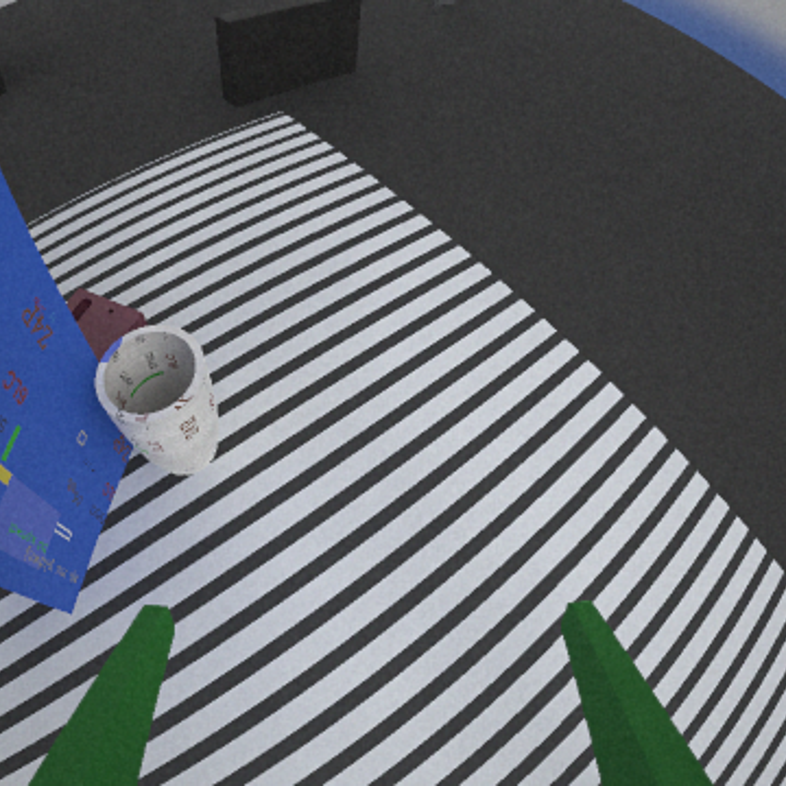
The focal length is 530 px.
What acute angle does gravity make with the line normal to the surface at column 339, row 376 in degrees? 0
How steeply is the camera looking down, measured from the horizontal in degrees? 58
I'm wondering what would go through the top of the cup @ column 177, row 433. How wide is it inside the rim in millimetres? 50
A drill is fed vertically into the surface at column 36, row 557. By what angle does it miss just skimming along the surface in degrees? 0
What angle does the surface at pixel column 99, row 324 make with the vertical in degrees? 89
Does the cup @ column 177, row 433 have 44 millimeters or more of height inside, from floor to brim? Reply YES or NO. YES
